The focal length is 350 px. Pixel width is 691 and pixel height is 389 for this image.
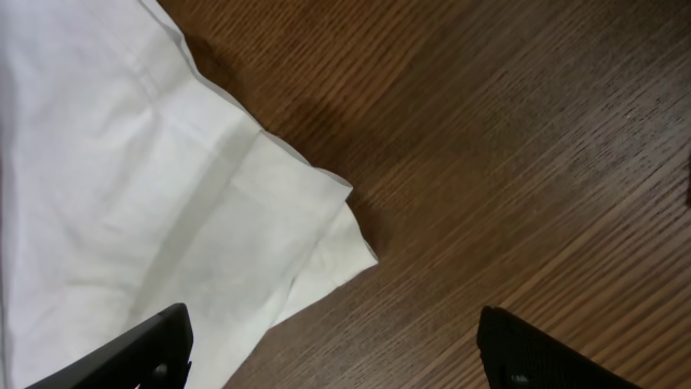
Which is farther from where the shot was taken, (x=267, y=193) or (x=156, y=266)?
(x=156, y=266)

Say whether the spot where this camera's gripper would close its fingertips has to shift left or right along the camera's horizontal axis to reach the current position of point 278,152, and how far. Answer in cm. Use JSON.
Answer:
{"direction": "left", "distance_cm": 2.5}

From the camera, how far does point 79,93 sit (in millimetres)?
168

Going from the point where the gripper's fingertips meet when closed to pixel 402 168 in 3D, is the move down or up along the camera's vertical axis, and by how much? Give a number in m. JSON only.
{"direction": "up", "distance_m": 0.047}

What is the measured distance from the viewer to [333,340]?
193 millimetres

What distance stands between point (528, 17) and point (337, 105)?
0.305ft

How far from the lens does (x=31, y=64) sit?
167 mm

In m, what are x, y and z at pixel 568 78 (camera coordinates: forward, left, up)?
(0.159, -0.104, 0.053)

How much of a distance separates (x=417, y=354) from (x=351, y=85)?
0.483 feet

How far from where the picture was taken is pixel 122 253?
0.19 m

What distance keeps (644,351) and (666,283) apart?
4.0 cm

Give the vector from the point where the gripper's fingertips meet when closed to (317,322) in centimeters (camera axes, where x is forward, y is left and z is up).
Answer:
(9.6, 1.3, -3.6)

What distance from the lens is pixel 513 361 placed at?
7.8 cm

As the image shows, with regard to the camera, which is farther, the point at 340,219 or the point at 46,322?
the point at 46,322

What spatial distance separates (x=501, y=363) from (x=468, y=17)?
0.459ft

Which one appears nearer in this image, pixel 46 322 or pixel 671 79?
pixel 671 79

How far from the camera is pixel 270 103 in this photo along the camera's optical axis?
16.6cm

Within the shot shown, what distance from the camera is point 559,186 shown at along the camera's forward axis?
6.68 inches

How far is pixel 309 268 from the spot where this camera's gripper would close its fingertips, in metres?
0.08

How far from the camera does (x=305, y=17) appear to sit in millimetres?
157

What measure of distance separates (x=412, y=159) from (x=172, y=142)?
4.60 inches

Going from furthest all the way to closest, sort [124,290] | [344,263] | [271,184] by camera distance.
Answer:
[124,290] > [344,263] > [271,184]

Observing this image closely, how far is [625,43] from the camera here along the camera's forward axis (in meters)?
0.15

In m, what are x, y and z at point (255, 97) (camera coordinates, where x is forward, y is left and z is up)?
(0.166, 0.041, 0.045)

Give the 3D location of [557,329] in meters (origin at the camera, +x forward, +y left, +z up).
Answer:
(0.186, -0.116, -0.073)

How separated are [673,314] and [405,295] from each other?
0.14 meters

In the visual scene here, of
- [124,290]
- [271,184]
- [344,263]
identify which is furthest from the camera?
[124,290]
